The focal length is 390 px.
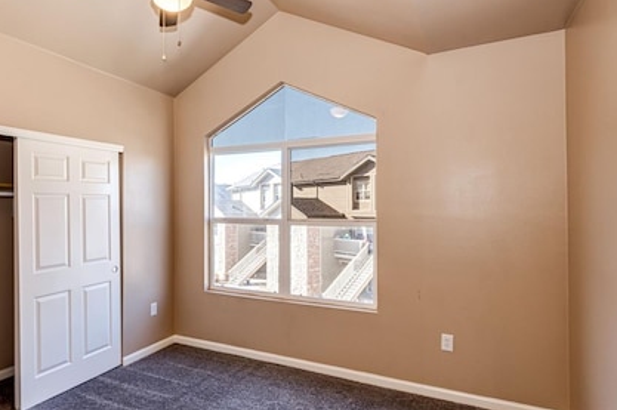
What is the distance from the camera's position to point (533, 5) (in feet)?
8.00

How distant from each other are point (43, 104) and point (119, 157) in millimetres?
784

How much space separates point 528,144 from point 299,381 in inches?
99.7

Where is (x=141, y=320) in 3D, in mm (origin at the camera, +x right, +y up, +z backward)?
(-1653, -1133, -3743)

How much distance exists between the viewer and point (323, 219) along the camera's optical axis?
3.60m

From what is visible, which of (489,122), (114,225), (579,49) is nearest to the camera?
(579,49)

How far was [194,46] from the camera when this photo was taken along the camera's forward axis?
11.6 feet

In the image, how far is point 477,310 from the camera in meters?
2.99

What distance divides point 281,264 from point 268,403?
123 cm

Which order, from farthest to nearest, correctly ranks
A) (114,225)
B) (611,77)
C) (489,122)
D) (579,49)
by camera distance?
1. (114,225)
2. (489,122)
3. (579,49)
4. (611,77)

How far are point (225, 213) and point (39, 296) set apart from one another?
179 centimetres

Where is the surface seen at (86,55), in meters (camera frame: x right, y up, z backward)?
(-1.84, 1.23, -3.11)

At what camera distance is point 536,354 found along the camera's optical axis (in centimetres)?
285

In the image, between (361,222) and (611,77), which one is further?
(361,222)

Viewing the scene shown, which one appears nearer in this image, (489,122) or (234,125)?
(489,122)

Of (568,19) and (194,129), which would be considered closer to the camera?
(568,19)

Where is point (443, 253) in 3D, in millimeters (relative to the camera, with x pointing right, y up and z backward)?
(1006, -372, -3087)

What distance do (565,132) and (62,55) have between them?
375 cm

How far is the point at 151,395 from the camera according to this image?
2988 millimetres

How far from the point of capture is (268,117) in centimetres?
384

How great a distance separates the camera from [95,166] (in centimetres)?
329

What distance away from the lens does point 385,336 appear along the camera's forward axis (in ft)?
10.7

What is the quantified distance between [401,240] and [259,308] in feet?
4.94
